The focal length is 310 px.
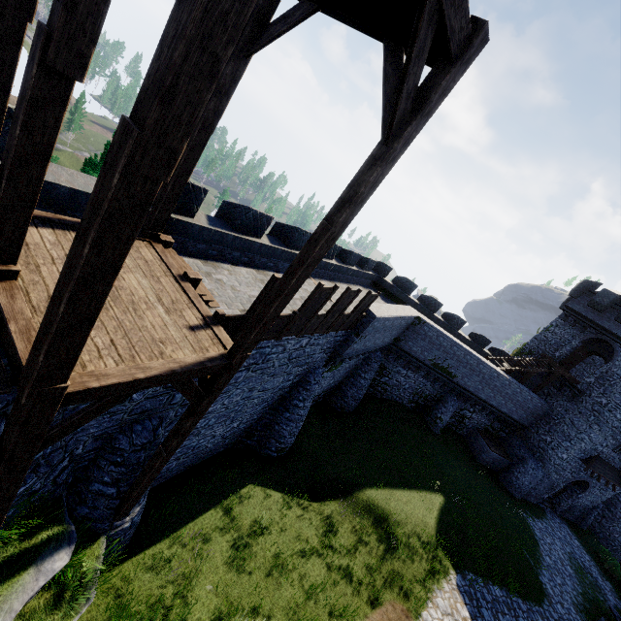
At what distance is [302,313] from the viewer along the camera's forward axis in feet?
30.3

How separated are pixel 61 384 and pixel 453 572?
1812 cm

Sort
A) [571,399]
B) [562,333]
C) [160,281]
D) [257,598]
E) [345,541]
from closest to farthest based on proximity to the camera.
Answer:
[160,281] → [257,598] → [345,541] → [571,399] → [562,333]

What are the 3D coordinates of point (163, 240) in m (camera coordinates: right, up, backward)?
(-3.53, 1.69, -7.46)

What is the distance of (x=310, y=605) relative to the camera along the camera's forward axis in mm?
10438

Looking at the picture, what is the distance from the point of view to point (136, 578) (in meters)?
8.66

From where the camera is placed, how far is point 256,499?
1328 cm

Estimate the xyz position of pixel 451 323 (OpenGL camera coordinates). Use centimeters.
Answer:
(1199, -111, -2636)

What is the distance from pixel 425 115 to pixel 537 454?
31058 mm

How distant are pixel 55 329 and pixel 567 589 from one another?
2931cm

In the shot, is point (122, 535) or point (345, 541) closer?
point (122, 535)

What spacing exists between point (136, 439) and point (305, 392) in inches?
326

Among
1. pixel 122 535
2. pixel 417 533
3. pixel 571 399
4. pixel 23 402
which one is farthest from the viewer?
pixel 571 399

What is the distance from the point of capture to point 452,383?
2397 centimetres

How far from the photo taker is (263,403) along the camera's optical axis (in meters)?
13.5

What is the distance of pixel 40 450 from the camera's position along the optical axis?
408 cm

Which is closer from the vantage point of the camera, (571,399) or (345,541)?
(345,541)

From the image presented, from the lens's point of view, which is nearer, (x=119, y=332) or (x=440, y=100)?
(x=440, y=100)

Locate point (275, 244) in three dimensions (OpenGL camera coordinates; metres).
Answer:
(-1.41, 2.65, -12.36)

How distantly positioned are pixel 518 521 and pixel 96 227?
29353 mm

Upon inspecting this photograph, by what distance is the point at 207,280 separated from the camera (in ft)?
29.5

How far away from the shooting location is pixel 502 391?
2466cm

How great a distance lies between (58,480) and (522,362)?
1187 inches
